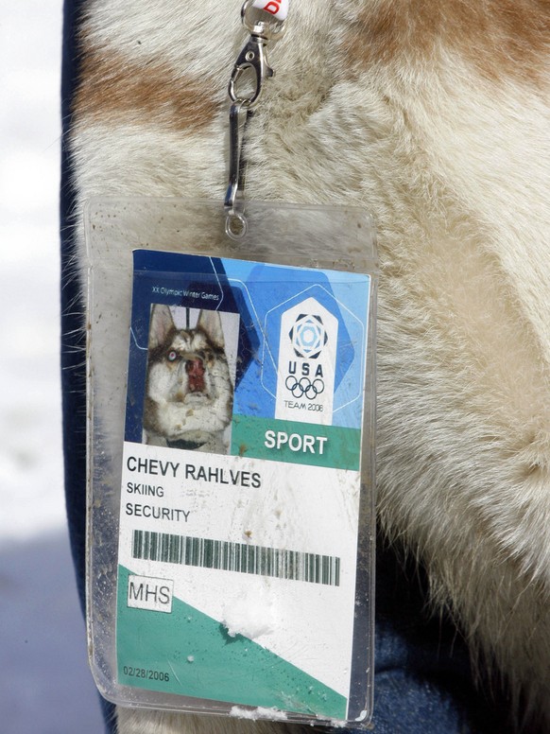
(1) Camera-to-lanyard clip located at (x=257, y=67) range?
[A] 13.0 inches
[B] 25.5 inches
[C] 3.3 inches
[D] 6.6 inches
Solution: A
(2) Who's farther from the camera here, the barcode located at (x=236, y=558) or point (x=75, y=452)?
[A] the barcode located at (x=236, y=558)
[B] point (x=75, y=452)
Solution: B
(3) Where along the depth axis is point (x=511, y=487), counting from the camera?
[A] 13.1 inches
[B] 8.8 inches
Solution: A
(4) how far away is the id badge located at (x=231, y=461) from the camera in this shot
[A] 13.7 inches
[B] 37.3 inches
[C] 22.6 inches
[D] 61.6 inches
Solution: A
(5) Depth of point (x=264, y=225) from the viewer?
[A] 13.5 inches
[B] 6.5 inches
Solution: A
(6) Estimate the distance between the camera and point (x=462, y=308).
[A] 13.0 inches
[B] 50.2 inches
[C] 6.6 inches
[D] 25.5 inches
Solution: A
